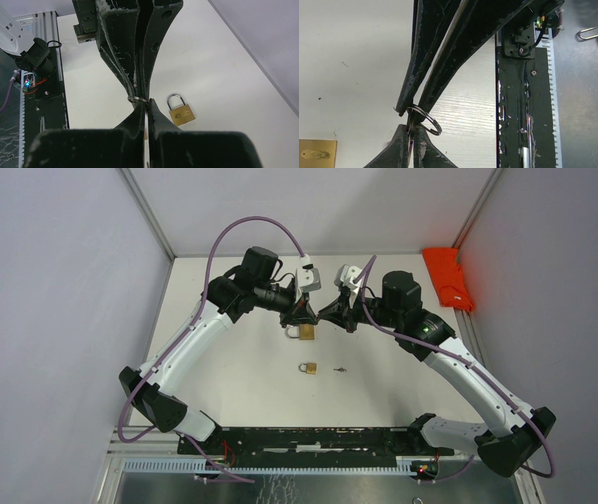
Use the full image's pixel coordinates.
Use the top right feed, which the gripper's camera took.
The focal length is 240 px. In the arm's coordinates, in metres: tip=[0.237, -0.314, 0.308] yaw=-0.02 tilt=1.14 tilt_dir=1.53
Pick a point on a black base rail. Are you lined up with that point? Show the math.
Black base rail: pixel (526, 92)
Where the gripper would land if lowered straight down: (411, 127)
Offset right in the picture ≈ 0.249 m
Offset up in the picture ≈ 0.113 m
Picture right, in the arm's axes = (cos(yaw), sin(yaw)) = (cos(-0.02), sin(-0.02)) = (1.000, -0.020)
Picture up, in the arm's axes = (-sin(yaw), cos(yaw)) = (0.020, 1.000)
Move = offset right × picture right + offset up × picture up = 0.249 × (1.000, -0.020) + 0.113 × (0.020, 1.000) = (0.251, 0.108) m
New position = tip + move = (0.237, -0.314) + (0.251, 0.108) = (0.488, -0.206) m
Length of the move = √(0.251² + 0.108²) = 0.273 m
Lined up (within 0.02 m)? 0.273 ≥ 0.02, so no
